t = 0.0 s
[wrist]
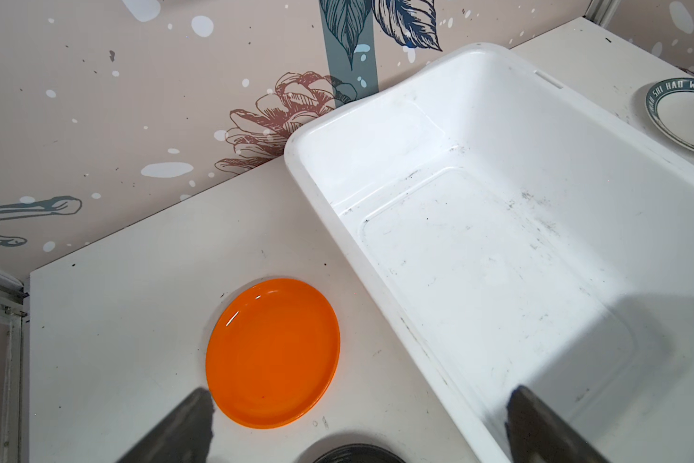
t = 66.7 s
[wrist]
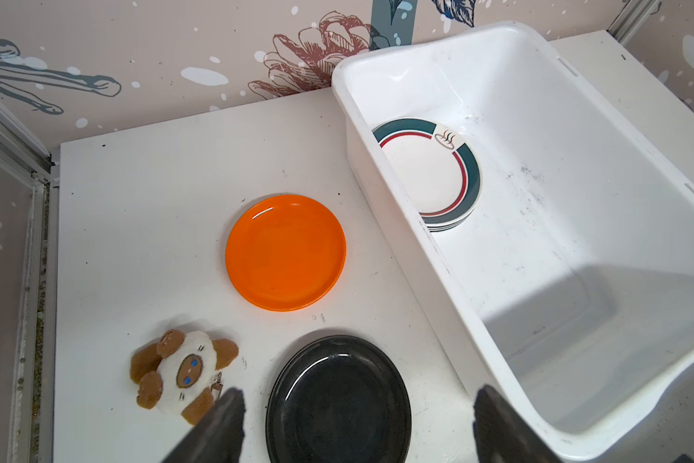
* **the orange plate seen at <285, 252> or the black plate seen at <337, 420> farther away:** the orange plate
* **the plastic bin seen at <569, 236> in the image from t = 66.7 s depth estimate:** 47 centimeters
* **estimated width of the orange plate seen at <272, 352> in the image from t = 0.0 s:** 15 centimeters
